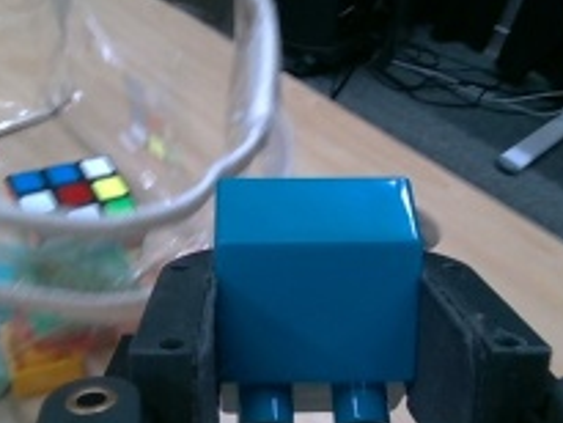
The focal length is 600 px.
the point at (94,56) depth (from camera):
0.523 m
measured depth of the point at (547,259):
0.434 m
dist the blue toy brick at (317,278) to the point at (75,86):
0.447 m
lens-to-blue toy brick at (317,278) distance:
0.082 m
